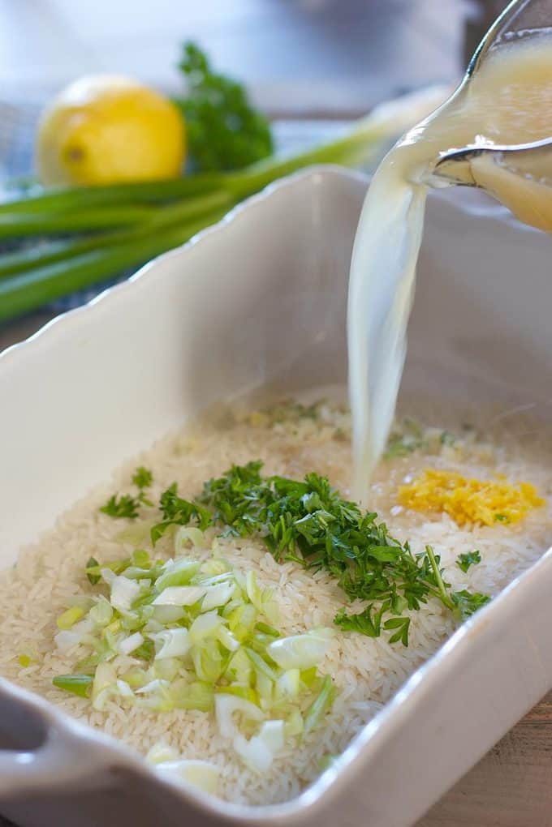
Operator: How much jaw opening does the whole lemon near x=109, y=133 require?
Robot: I'd put it at 59 mm.
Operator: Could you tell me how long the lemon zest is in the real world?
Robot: I'd put the lemon zest at 59 mm.
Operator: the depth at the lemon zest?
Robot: The lemon zest sits about 715 mm away.
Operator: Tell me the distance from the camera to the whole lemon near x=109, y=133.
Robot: Roughly 968 mm.
